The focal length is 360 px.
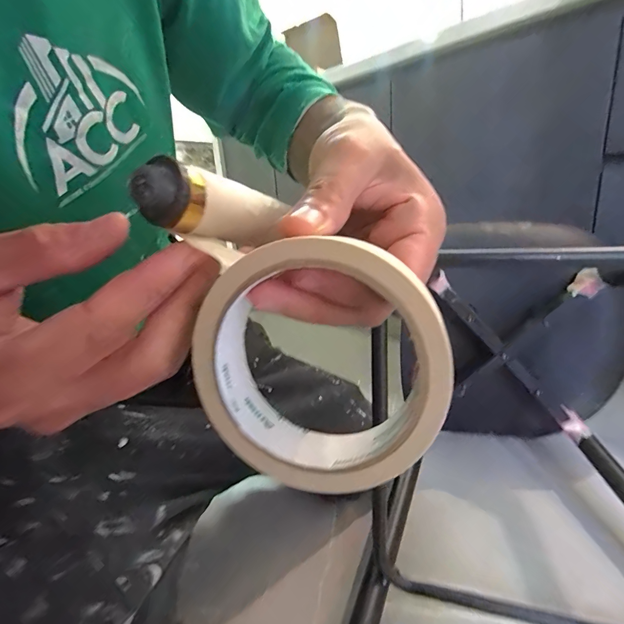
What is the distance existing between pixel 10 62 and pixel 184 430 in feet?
0.86

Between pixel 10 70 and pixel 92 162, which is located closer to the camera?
pixel 10 70

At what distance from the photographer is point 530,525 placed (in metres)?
0.56

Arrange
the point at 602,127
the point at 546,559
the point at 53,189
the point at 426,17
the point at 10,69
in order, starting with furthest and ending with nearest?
1. the point at 426,17
2. the point at 602,127
3. the point at 546,559
4. the point at 53,189
5. the point at 10,69

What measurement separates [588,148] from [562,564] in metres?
0.85

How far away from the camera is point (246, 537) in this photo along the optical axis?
54.8cm

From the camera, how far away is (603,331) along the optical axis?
0.66 meters

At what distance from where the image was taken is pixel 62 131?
7.66 inches

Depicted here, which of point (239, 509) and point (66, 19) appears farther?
point (239, 509)

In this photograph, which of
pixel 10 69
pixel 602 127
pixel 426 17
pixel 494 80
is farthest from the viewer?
pixel 426 17

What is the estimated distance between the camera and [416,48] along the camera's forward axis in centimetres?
109.7

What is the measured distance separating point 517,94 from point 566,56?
131 mm

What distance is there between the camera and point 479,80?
3.280 feet

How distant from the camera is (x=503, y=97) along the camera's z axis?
0.96 meters

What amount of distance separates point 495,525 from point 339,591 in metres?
0.26

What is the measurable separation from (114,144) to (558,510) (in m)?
0.75

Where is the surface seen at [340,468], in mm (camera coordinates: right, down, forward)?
(11, 59, 138)

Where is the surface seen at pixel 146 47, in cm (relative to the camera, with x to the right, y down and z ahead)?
(-10.2, -16.4, 22.5)

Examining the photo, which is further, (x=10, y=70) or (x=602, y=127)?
(x=602, y=127)

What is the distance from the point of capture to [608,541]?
0.52 meters

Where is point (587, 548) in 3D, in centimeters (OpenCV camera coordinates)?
(38.6, 33.2, 51.1)

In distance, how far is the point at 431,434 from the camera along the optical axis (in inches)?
4.97

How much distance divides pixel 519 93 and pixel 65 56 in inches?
42.44
